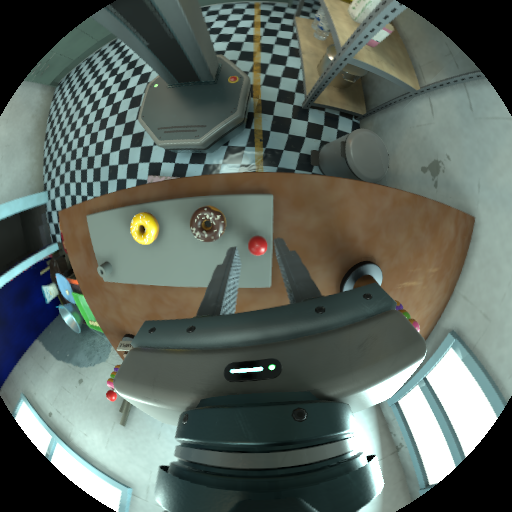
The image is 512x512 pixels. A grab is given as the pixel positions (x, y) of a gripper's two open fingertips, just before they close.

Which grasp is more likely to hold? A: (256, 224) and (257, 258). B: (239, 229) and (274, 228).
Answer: A

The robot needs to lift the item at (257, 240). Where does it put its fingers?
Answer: [[240, 243], [274, 241]]

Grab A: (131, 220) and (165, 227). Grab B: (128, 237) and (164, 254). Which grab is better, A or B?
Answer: A

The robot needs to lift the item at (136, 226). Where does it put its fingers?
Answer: [[139, 205], [156, 247]]

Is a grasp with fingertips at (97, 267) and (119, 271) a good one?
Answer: Yes

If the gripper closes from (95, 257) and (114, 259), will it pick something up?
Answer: No

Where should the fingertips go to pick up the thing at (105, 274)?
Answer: [[101, 258], [113, 277]]

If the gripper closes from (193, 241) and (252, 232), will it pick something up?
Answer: No

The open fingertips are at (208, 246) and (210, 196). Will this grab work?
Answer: Yes

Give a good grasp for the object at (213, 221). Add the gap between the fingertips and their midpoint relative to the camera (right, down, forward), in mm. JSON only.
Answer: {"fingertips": [[192, 203], [226, 241]], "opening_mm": 68, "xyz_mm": [-61, -44, 223]}

